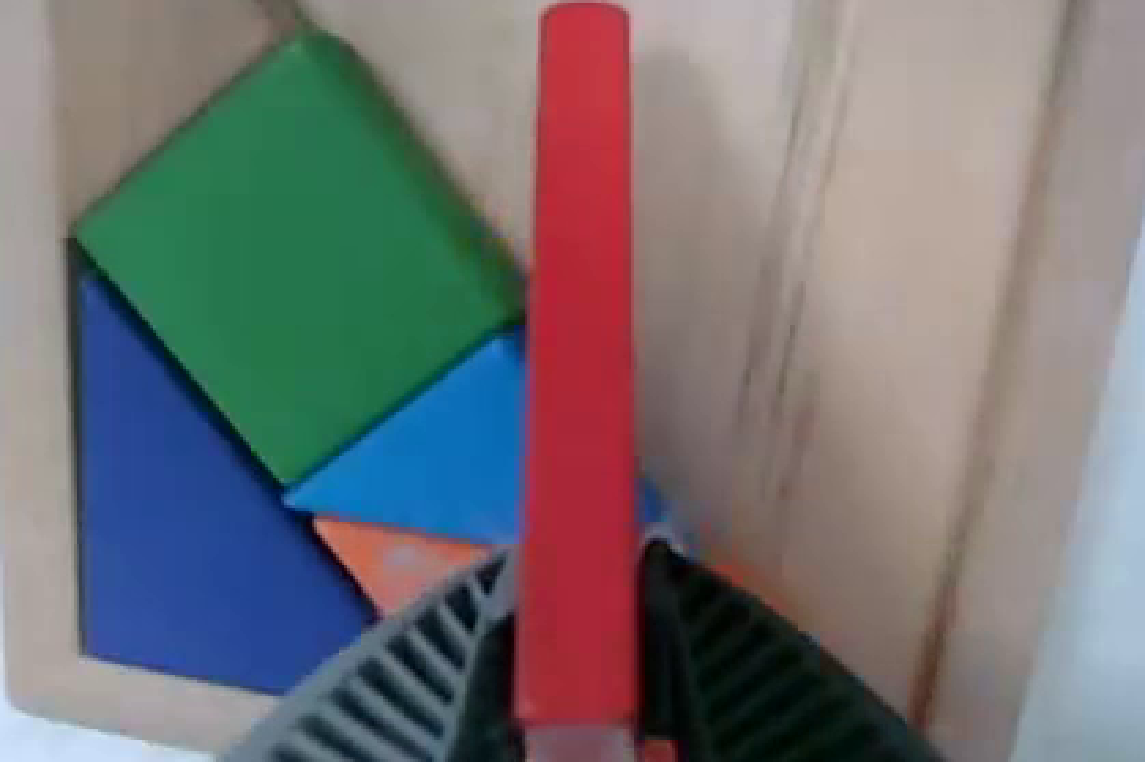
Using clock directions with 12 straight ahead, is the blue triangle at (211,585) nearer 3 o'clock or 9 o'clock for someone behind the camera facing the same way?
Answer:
9 o'clock.
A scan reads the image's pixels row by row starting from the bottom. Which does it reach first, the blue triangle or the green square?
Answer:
The blue triangle.
